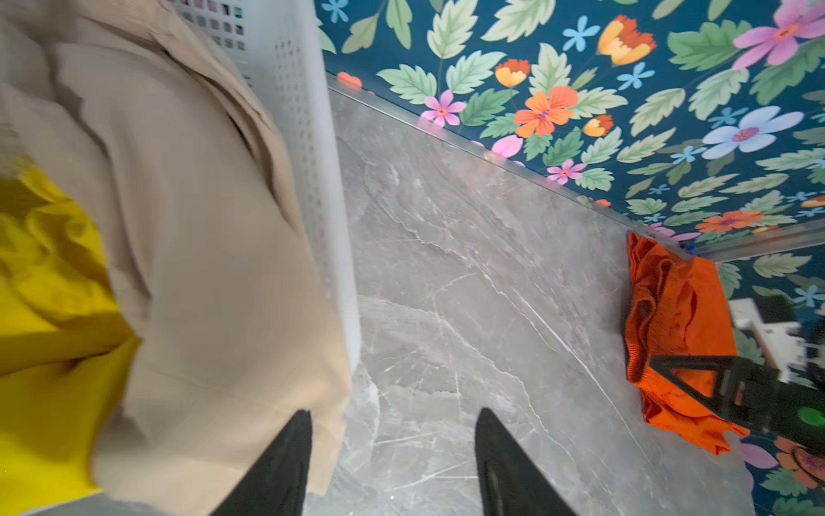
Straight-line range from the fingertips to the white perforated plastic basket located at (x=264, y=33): 0.315 m.
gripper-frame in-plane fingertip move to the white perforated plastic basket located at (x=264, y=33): Left: 0.113 m / up: 0.143 m.
